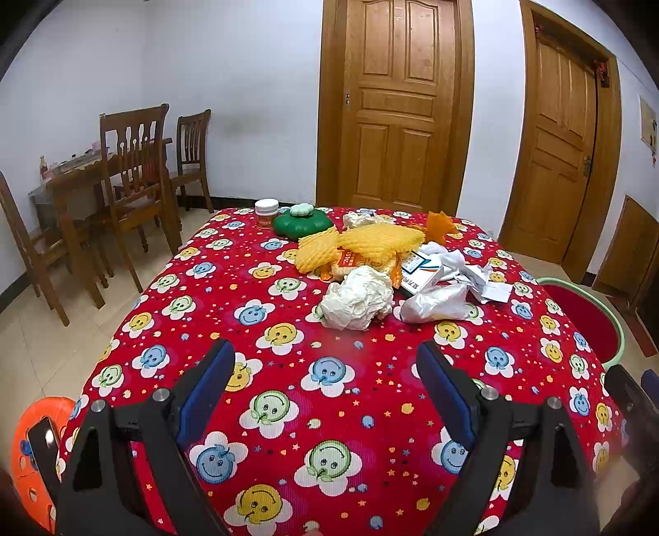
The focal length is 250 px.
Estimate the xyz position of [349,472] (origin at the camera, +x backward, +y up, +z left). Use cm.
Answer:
(-11.9, -12.2, -1.4)

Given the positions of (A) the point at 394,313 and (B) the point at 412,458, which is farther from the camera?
(A) the point at 394,313

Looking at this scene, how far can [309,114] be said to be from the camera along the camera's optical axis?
4.783 ft

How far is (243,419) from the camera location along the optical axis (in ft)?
0.487

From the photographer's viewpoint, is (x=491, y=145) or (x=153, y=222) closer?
(x=491, y=145)

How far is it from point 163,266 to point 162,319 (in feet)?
4.536

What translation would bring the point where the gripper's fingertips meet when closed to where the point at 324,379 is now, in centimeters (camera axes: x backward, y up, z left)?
(-5.1, -4.7, 0.1)

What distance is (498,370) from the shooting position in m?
0.178

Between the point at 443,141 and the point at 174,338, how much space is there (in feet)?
5.998

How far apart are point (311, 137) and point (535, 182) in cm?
169.9

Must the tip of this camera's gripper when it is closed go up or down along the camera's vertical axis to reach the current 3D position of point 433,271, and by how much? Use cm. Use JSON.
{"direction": "up", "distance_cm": 3.6}

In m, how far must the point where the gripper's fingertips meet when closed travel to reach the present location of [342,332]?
0.097

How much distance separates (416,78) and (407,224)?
1547mm

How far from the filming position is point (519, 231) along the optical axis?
155.5cm

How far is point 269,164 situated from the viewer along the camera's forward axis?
1.743 meters

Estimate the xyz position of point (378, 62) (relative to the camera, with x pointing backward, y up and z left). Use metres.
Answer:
(-1.282, 1.461, -0.359)

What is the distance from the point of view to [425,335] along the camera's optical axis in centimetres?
21.9

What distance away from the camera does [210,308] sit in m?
0.245

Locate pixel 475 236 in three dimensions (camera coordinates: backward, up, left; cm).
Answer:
(-43.4, 7.1, -29.3)

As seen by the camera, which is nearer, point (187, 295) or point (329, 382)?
point (329, 382)

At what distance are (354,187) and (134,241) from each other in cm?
182.0

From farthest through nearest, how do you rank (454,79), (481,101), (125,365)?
(454,79) > (481,101) > (125,365)

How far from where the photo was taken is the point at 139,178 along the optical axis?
0.946 m

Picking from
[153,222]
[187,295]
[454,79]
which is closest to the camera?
[187,295]

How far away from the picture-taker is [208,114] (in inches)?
63.00

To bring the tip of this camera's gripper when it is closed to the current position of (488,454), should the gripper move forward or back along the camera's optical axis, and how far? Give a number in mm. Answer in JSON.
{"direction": "back", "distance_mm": 89}

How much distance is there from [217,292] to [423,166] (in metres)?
1.729
